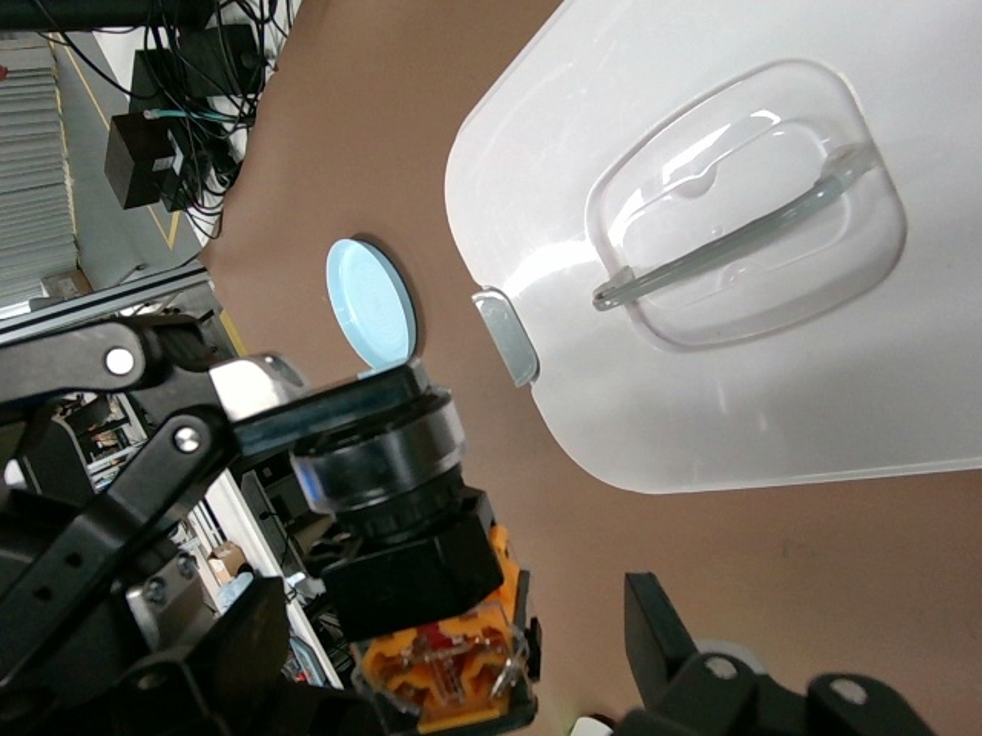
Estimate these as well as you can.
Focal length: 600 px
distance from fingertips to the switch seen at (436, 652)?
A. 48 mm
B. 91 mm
A. 48 mm
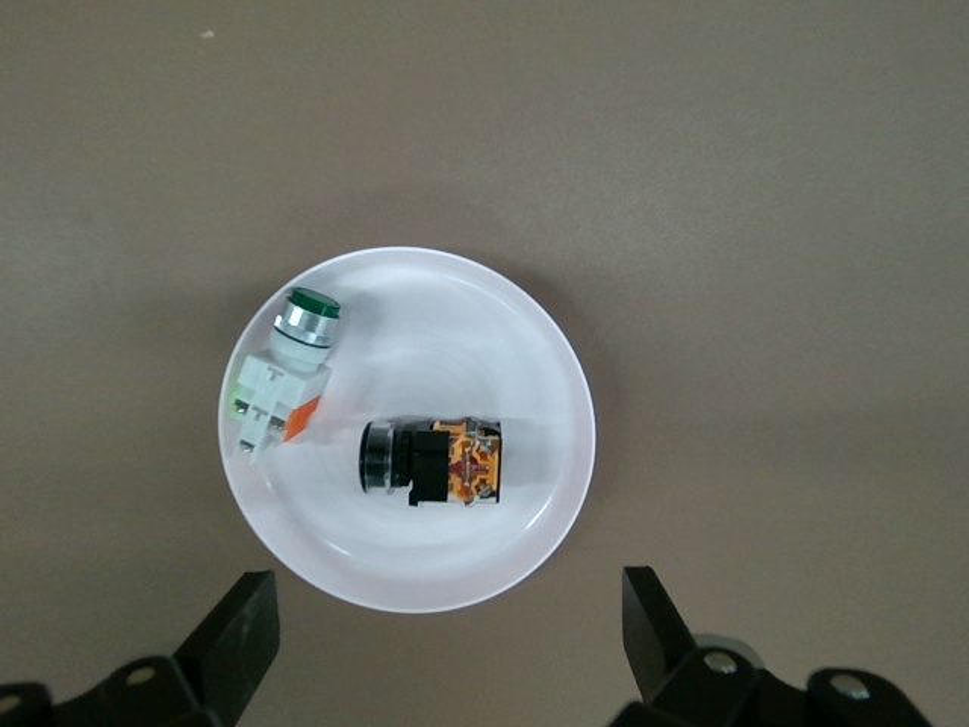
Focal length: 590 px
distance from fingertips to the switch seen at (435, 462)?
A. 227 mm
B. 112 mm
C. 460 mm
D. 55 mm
B. 112 mm
